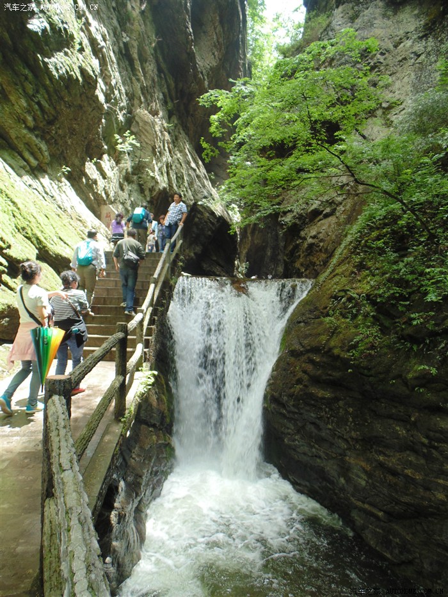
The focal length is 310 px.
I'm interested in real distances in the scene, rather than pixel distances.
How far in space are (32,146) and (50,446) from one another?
362 inches

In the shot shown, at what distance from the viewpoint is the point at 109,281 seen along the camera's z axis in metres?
8.19

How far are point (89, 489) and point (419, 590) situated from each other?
4.78 meters

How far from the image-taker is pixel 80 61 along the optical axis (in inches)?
379

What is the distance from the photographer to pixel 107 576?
130 inches

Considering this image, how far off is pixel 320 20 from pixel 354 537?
21573mm

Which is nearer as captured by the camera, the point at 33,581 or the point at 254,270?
the point at 33,581

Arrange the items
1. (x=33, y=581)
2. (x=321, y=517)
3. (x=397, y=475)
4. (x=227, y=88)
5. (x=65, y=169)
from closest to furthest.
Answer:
(x=33, y=581) < (x=397, y=475) < (x=321, y=517) < (x=65, y=169) < (x=227, y=88)

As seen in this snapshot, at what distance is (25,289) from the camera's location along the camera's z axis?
3963mm

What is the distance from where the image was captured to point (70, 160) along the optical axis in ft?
32.0

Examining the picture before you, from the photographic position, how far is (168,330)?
8016mm

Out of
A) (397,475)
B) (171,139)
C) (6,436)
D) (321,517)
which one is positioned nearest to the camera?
(6,436)

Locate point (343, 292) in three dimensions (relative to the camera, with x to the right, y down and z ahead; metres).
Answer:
(2.25, -0.11, 5.91)

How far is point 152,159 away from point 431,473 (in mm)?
14689

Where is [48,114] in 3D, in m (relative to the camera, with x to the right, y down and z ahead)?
(-4.90, -5.14, 8.76)

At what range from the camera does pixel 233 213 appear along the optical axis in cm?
1995

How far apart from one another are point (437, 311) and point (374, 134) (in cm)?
789

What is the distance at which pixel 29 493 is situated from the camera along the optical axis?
2.74 metres

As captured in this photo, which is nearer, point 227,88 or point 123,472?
point 123,472

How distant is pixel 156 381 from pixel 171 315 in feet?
8.33

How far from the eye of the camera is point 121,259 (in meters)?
6.83

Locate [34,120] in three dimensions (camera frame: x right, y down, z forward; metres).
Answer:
(-5.04, -4.75, 8.34)

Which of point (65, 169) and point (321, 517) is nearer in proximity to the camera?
point (321, 517)
